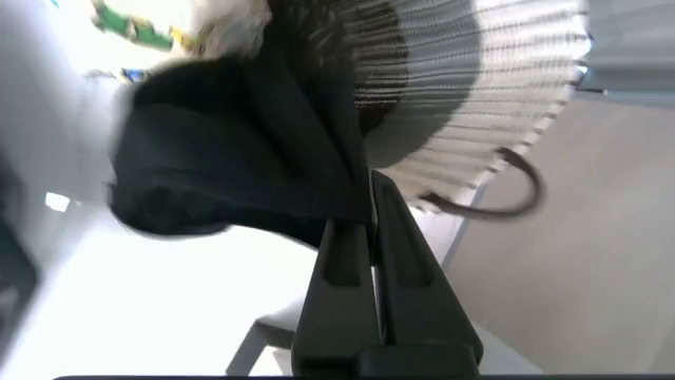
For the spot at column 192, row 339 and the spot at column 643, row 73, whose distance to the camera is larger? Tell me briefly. The spot at column 643, row 73, by depth.
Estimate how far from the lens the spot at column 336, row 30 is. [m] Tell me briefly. 0.686 m.
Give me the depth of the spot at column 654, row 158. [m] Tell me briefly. About 0.854 m from the camera.
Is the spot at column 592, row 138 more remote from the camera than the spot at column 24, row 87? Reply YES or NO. YES
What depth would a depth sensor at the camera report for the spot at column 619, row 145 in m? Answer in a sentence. That's 0.914 m.
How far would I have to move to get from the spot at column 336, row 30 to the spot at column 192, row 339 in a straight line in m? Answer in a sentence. It's about 0.747 m.
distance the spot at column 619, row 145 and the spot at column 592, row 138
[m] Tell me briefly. Roughly 0.067 m.
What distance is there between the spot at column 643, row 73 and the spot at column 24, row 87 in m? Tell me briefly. Best guess: 1.641 m.
